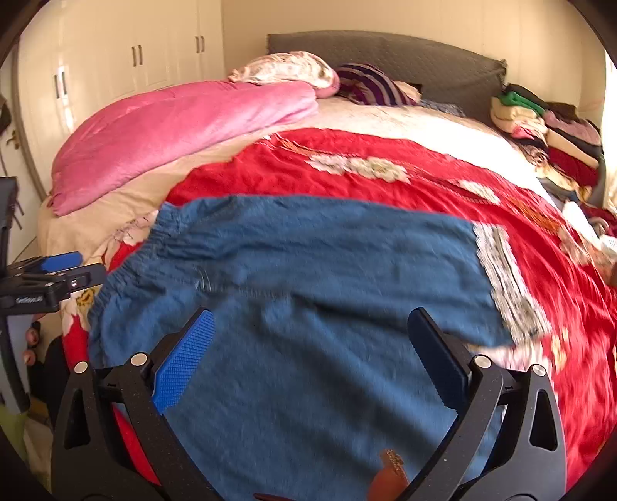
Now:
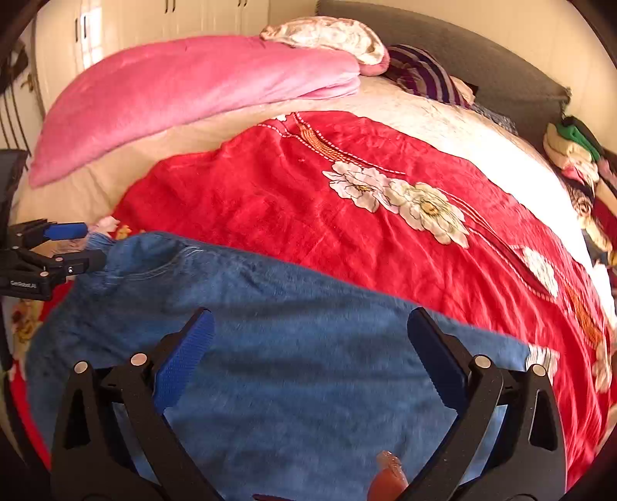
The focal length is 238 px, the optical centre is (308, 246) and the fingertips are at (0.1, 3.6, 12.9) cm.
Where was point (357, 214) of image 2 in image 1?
[331, 176]
